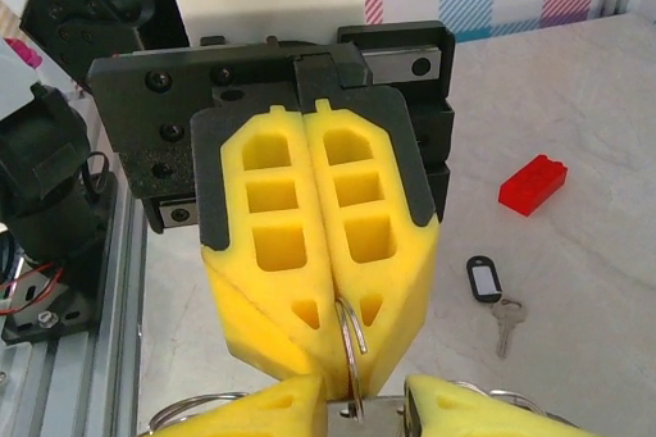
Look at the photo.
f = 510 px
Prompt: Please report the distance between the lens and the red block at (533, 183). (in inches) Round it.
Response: 18

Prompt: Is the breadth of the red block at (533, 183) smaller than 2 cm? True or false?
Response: False.

